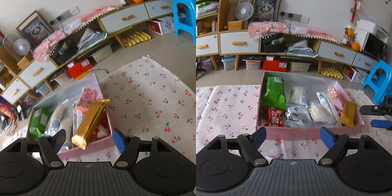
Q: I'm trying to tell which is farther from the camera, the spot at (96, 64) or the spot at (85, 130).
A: the spot at (96, 64)
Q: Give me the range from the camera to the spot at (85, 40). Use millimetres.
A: That's 881 millimetres.
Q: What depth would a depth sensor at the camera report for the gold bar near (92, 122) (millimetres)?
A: It's roughly 195 millimetres from the lens.
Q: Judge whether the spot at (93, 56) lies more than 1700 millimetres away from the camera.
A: No.
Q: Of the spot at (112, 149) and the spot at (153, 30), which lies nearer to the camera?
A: Closer: the spot at (112, 149)
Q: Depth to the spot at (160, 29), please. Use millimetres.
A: It's about 860 millimetres away.
